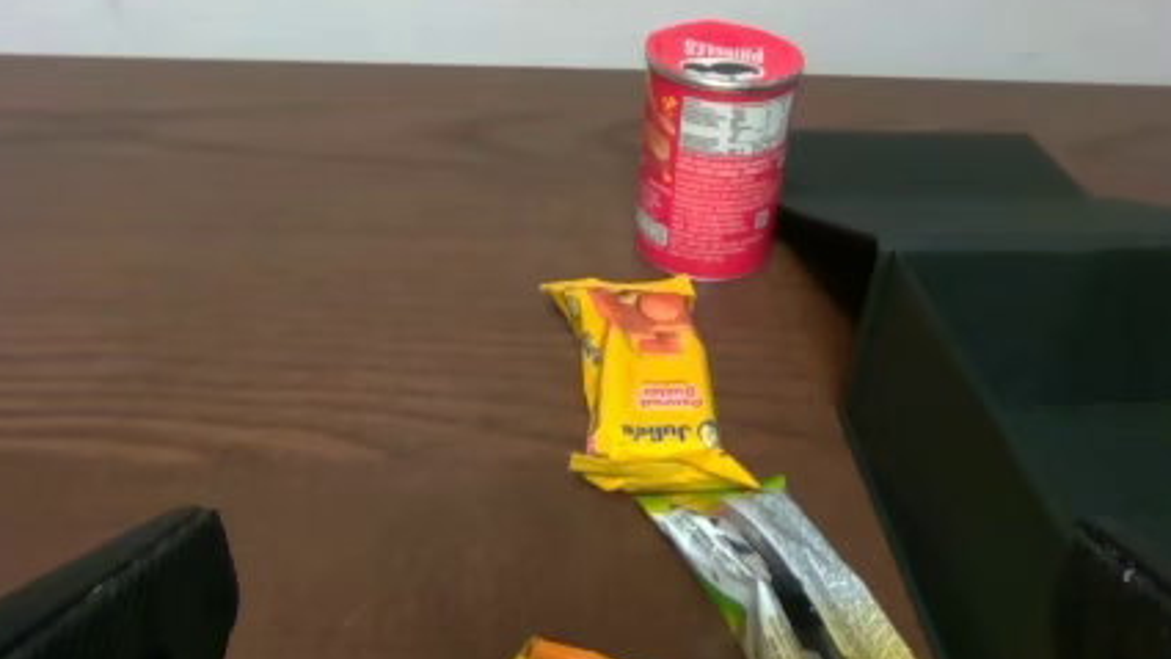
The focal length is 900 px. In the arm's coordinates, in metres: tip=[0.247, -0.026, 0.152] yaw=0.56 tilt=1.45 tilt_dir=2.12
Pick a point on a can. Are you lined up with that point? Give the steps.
Can: pixel (726, 70)
Going straight down, the gripper lands: below the picture
Error right in the picture: about 0.042 m
Error up in the picture: about 0.299 m
Picture right, in the arm's axes = (cos(yaw), sin(yaw)) = (cos(0.56), sin(0.56)) = (0.847, 0.531)
Picture up, in the arm's axes = (-sin(yaw), cos(yaw)) = (-0.531, 0.847)
Move = error right * picture right + error up * picture up = 0.042 * (0.847, 0.531) + 0.299 * (-0.531, 0.847) = (-0.123, 0.276) m
Goal = tip + move = (0.247, -0.026) + (-0.123, 0.276) = (0.124, 0.250) m
Length of the move = sqrt((-0.123)^2 + 0.276^2) = 0.302 m
Lined up (within 0.02 m)? 0.302 >= 0.02, so no
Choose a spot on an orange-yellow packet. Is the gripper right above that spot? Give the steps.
Orange-yellow packet: pixel (646, 368)
Going straight down, the gripper lands: below the picture
Error right in the picture: about 0.013 m
Error up in the picture: about 0.183 m
Picture right, in the arm's axes = (cos(yaw), sin(yaw)) = (cos(0.56), sin(0.56)) = (0.847, 0.531)
Picture up, in the arm's axes = (-sin(yaw), cos(yaw)) = (-0.531, 0.847)
Move = error right * picture right + error up * picture up = 0.013 * (0.847, 0.531) + 0.183 * (-0.531, 0.847) = (-0.086, 0.162) m
Goal = tip + move = (0.247, -0.026) + (-0.086, 0.162) = (0.161, 0.136) m
Length of the move = sqrt((-0.086)^2 + 0.162^2) = 0.183 m
Lined up (within 0.02 m)? 0.183 >= 0.02, so no
